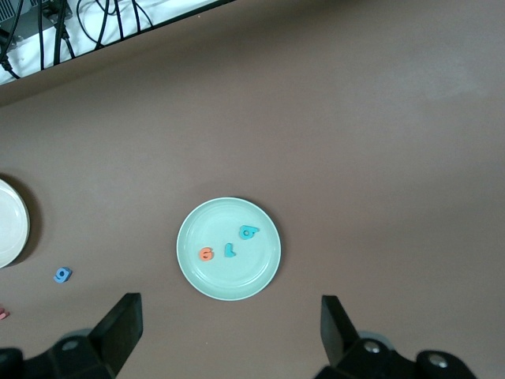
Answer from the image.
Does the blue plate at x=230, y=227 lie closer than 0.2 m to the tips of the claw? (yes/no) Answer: no
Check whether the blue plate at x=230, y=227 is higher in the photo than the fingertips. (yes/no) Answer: yes
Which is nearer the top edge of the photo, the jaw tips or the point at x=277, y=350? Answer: the jaw tips
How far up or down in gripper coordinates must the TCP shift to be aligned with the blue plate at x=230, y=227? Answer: down 0.060 m
